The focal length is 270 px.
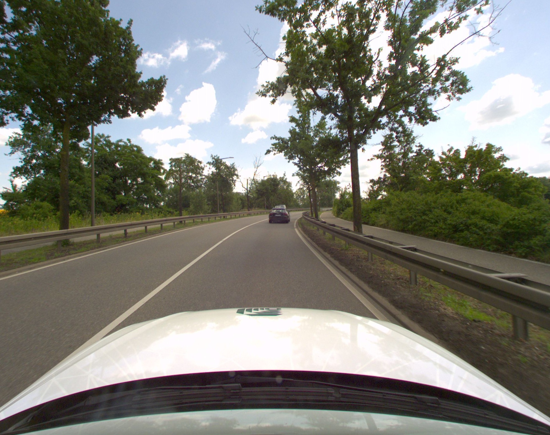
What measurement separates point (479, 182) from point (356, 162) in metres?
6.87

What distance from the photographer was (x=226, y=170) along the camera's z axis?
3384 centimetres

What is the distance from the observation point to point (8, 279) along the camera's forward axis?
543 centimetres

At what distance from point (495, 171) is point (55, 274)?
15.9m

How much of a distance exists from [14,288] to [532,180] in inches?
693

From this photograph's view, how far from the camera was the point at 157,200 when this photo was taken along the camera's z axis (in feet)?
124

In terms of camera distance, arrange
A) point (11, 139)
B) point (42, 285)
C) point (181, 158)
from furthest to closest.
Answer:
point (181, 158), point (11, 139), point (42, 285)

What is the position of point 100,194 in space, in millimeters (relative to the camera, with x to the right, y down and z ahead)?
(-20509, -2614, 30399)

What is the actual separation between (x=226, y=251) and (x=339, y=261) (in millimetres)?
3915

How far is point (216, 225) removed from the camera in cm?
2205

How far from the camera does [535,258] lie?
22.0 feet

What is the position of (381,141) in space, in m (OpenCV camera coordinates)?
(7.86, -5.60, 20.77)

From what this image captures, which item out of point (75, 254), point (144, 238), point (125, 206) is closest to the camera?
point (75, 254)

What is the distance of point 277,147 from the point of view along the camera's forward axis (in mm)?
22878

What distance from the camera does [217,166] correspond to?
33138mm

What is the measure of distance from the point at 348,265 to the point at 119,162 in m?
35.4

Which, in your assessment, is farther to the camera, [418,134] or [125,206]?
[125,206]

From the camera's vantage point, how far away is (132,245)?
10.4 meters

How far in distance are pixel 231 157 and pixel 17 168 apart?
24.4 m

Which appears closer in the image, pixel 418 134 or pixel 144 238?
pixel 144 238

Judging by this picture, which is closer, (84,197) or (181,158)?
(84,197)

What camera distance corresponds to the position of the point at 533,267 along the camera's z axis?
6.07 meters

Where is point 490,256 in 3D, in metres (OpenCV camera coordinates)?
(5.24, 0.94, 7.17)
